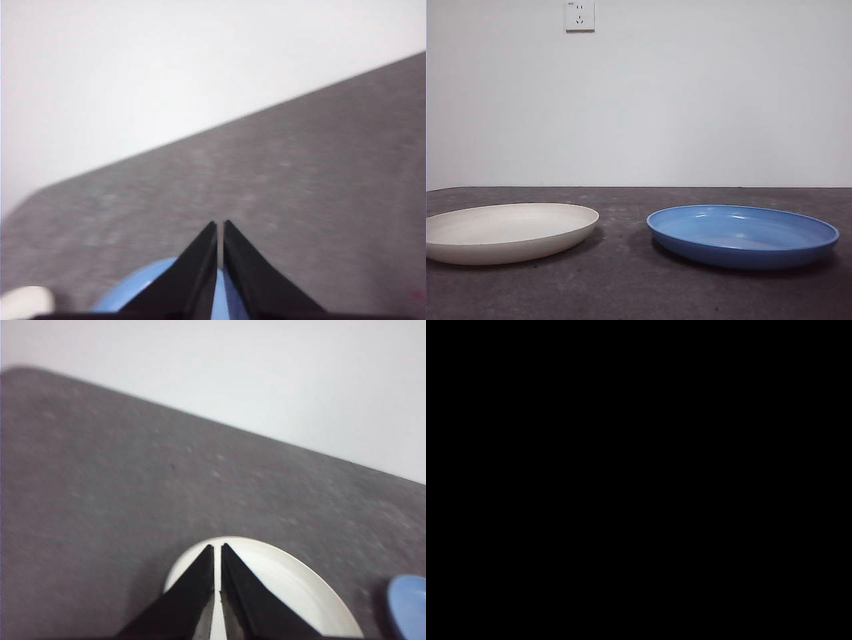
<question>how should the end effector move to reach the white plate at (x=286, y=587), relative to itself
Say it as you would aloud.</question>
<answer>right by seventy-eight millimetres / down by one hundred sixty-eight millimetres / forward by one hundred eighty millimetres</answer>
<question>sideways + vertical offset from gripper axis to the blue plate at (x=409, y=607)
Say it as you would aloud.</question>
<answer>right by two hundred forty-five millimetres / down by two hundred seventeen millimetres</answer>
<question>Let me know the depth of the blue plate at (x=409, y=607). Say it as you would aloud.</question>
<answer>three hundred eighty-eight millimetres</answer>
